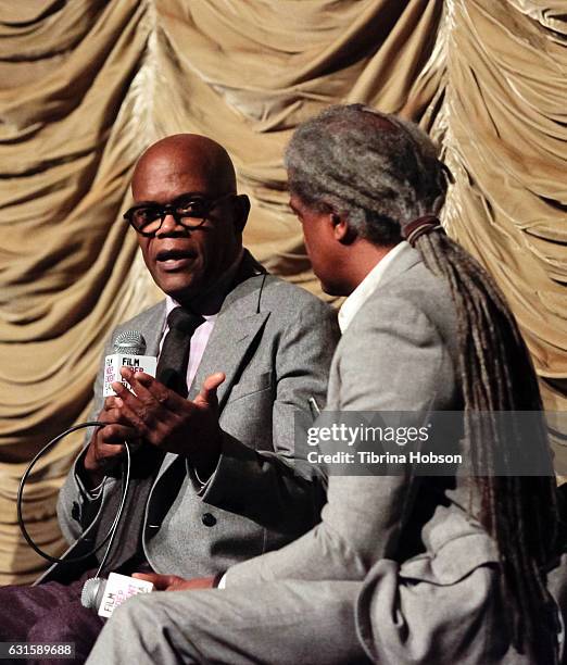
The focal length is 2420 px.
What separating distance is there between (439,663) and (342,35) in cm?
462

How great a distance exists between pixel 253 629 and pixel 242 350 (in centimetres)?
184

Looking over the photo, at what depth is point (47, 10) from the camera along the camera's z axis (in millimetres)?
8633

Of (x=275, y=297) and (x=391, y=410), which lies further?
(x=275, y=297)

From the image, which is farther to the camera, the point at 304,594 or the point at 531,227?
the point at 531,227

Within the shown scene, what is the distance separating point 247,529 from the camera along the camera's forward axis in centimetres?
516

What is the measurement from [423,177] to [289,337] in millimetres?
1183

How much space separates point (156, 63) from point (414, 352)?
4.87m

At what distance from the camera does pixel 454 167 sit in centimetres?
781

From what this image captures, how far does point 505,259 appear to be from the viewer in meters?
7.65

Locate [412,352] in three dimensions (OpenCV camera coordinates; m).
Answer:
(0.21, 0.03, 3.87)

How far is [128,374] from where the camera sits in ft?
14.6

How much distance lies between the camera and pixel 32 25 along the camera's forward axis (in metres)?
8.69

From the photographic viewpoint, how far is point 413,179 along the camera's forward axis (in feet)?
14.3

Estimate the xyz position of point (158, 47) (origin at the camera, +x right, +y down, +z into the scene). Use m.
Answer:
(-0.44, -1.01, 8.58)

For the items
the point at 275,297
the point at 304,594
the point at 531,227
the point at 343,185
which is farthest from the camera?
the point at 531,227

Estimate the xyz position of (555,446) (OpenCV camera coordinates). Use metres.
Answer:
(0.82, 0.34, 7.28)

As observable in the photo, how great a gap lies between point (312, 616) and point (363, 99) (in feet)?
14.6

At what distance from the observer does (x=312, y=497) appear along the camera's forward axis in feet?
16.6

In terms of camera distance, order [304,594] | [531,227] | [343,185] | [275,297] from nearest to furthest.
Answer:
[304,594] → [343,185] → [275,297] → [531,227]

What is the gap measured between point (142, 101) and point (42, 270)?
0.70 metres

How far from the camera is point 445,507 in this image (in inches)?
153

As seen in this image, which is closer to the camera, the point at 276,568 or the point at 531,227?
the point at 276,568
